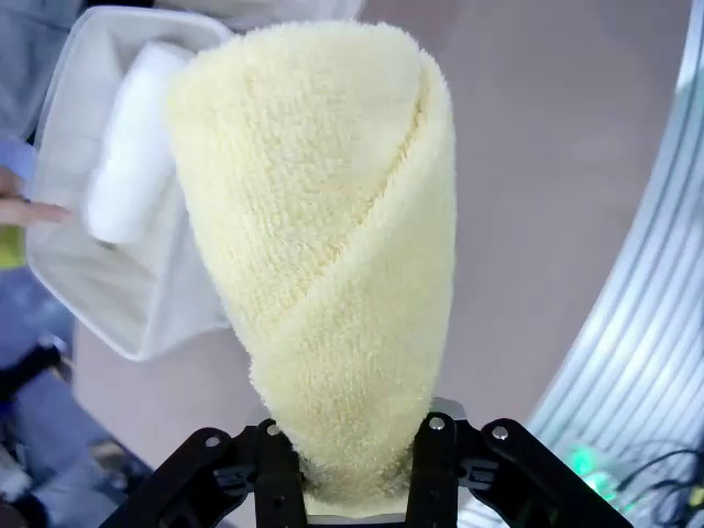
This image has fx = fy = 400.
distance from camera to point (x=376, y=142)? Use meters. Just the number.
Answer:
0.070
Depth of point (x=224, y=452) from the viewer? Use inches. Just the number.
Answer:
3.7
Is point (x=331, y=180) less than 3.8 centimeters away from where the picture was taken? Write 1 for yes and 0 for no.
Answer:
0
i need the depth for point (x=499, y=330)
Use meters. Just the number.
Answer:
0.347
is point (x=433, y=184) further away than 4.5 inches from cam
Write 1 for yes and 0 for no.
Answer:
0
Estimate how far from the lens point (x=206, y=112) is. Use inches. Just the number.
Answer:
2.5
